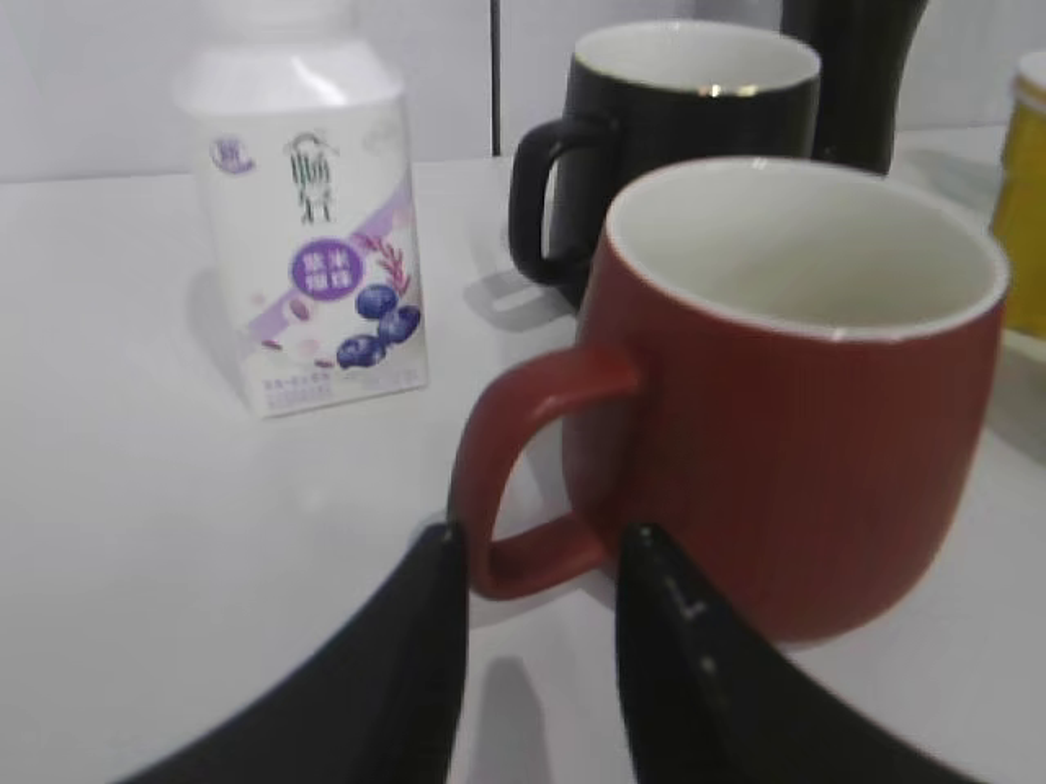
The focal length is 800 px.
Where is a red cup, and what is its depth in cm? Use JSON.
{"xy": [786, 376], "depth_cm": 13.9}
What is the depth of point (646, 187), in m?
0.184
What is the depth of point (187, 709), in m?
0.164
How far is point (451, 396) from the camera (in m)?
0.250
